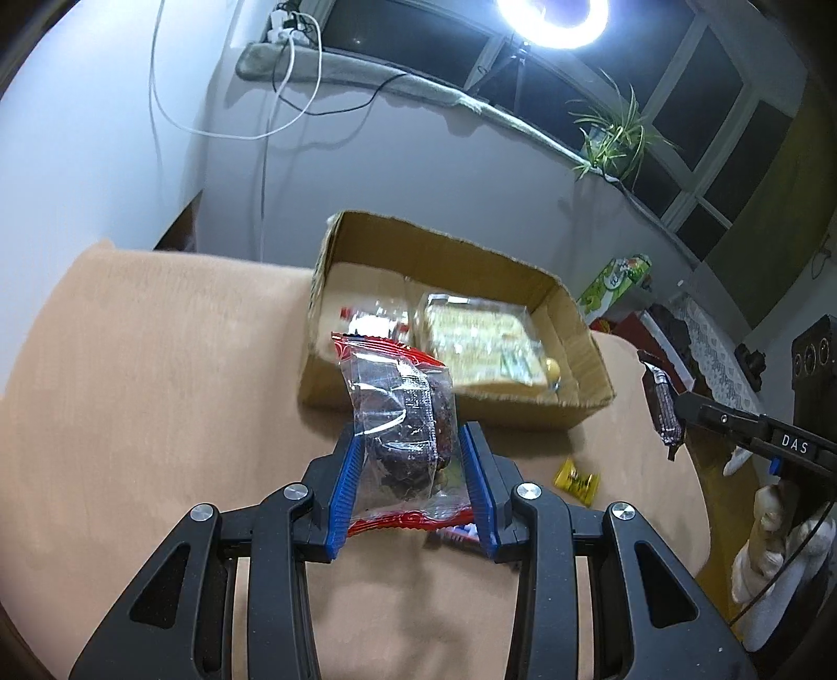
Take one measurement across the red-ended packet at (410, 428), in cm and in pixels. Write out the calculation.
True span ≈ 3.5 cm
Edge pixels: (355, 433), (456, 425)
Span in pixels = √((456 − 355)² + (433 − 425)²) = 101 px
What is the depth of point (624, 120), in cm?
52.6
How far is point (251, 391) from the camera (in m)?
0.198
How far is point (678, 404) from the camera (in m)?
0.158
